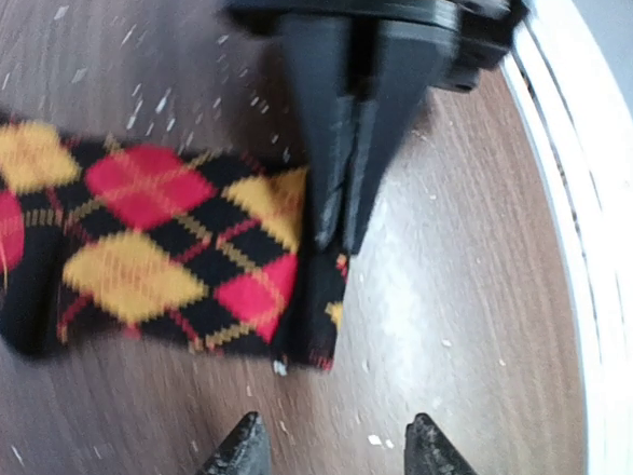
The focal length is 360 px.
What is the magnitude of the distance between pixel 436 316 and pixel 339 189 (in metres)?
0.073

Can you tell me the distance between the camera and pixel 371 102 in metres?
0.095

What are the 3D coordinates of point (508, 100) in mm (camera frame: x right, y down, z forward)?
(109, -78, 177)

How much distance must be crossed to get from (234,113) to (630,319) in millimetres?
256

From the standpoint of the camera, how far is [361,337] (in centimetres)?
14.0

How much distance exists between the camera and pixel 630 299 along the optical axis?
168 mm

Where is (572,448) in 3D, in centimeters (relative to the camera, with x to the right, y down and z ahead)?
(14.3, 12.0, 14.6)

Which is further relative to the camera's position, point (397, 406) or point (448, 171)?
point (448, 171)

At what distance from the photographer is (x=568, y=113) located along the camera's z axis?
0.185 m

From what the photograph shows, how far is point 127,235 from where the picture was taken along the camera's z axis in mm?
126

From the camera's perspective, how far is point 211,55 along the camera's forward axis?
0.152m

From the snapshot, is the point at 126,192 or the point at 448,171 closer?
the point at 126,192

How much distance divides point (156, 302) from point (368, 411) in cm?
9.3

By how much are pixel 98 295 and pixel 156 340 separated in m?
0.028

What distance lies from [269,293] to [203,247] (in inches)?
1.16

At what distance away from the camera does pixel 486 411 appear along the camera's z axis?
0.467 ft

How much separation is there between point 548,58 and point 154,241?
259 millimetres

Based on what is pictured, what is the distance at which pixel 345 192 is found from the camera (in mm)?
116

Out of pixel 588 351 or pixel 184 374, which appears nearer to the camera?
pixel 184 374

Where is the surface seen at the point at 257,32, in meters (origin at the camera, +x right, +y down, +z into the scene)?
(-0.020, -0.069, 0.108)

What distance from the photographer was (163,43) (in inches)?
5.88
